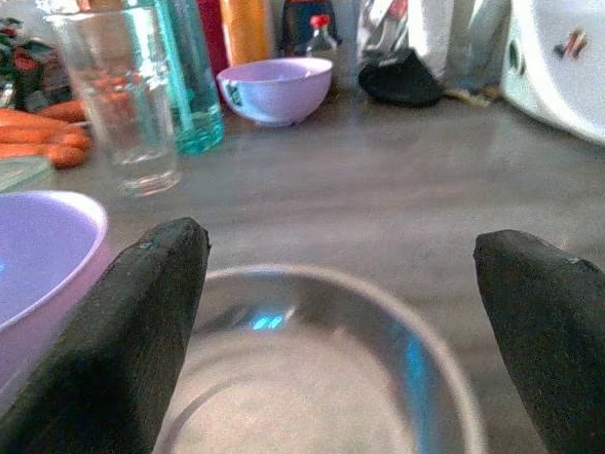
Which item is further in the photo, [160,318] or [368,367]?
[368,367]

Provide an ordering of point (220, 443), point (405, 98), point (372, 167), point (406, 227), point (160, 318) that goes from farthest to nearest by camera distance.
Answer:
1. point (405, 98)
2. point (372, 167)
3. point (406, 227)
4. point (220, 443)
5. point (160, 318)

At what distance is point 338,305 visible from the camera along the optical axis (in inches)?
7.35

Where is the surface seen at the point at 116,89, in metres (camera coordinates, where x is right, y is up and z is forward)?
(-0.151, 0.111, 0.333)

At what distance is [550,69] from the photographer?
353 mm

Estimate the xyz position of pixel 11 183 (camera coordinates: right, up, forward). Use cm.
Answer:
(-21.7, 3.3, 30.7)

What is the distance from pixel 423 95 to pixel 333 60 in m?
0.14

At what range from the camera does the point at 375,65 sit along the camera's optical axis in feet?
1.78

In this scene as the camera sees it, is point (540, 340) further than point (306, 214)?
No

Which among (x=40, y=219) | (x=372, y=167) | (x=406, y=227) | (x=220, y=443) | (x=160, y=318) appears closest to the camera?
(x=160, y=318)

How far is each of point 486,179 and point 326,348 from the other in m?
0.23

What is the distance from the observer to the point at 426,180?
13.69 inches

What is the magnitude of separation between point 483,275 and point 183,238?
0.07 m

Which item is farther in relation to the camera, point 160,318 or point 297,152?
point 297,152

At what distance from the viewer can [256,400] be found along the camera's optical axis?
0.17 metres

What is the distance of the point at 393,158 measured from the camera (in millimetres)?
392

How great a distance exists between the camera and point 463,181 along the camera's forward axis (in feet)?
1.12

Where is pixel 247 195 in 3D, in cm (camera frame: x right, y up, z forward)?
(-4.7, 2.6, 34.9)

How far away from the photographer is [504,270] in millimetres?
89

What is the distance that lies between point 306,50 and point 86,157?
312mm

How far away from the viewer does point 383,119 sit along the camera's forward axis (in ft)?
1.62

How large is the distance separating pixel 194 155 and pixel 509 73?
35.2 cm

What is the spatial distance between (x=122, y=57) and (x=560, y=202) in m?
0.35
